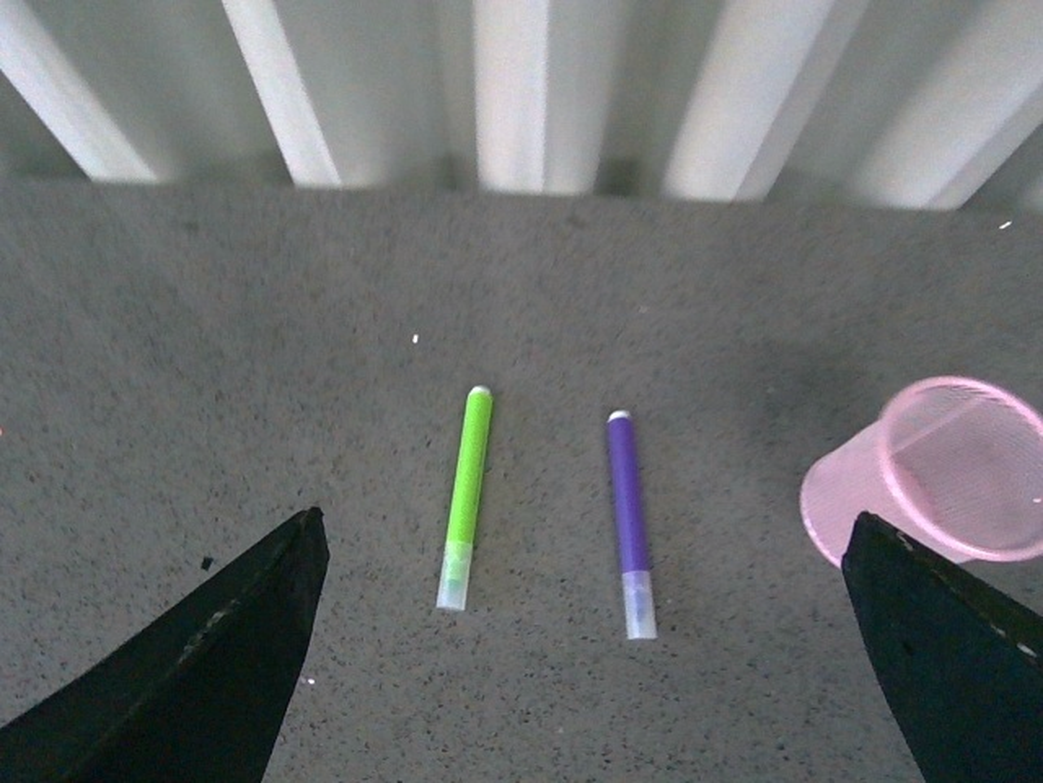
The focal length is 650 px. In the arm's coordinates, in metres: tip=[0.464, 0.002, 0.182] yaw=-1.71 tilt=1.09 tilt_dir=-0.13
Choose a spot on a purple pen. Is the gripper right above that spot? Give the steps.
Purple pen: at (639, 604)
Going straight down, the gripper lands at: (530, 729)
Error right in the picture ≈ 0.058 m
Error up in the picture ≈ 0.061 m
Picture right, in the arm's axes = (cos(yaw), sin(yaw)) = (cos(-1.71), sin(-1.71)) = (-0.139, -0.990)
Picture up, in the arm's axes = (-sin(yaw), cos(yaw)) = (0.990, -0.139)
Move = error right · picture right + error up · picture up = 0.058 · (-0.139, -0.990) + 0.061 · (0.990, -0.139) = (0.052, -0.066) m
New position = tip + move = (0.464, 0.002) + (0.052, -0.066) = (0.516, -0.064) m
Distance to move = √(0.052² + (-0.066)²) = 0.084 m
Lined up (within 0.02 m)? 0.084 ≥ 0.02, so no
